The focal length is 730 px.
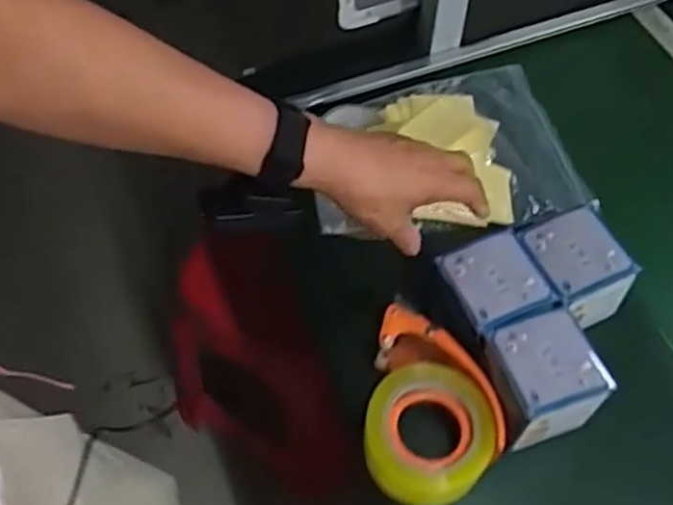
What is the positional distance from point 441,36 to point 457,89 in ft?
0.25

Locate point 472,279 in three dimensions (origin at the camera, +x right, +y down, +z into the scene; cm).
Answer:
(12.1, 2.4, 65.1)

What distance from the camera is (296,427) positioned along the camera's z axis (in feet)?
3.90

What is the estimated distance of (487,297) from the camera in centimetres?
64.1

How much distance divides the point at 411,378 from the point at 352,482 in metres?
0.62

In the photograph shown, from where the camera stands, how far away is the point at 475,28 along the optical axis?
0.99 m

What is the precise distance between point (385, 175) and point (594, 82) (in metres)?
0.69

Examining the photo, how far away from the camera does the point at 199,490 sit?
1.23 metres

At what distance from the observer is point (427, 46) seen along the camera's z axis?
0.93m

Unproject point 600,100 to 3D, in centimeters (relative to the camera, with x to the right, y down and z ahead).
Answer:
(39.0, -22.4, 108.1)

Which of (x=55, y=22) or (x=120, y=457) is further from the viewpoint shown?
(x=120, y=457)

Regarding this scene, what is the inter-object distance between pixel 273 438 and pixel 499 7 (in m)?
0.75

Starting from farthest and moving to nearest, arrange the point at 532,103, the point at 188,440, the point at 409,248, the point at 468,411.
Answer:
the point at 188,440 → the point at 532,103 → the point at 468,411 → the point at 409,248

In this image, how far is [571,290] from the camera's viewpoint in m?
0.65

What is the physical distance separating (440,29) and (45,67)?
63.0cm

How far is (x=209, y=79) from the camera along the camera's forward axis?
0.46 metres

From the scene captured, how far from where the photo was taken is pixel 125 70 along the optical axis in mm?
415

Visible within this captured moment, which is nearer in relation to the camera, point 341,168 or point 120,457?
point 341,168

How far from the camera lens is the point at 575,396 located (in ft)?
1.95

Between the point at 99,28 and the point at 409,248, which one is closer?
the point at 99,28

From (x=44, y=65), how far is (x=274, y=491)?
969 millimetres

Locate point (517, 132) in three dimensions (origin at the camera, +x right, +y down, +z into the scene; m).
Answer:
(0.218, -0.144, 0.879)

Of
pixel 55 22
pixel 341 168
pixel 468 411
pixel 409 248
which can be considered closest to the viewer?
pixel 55 22
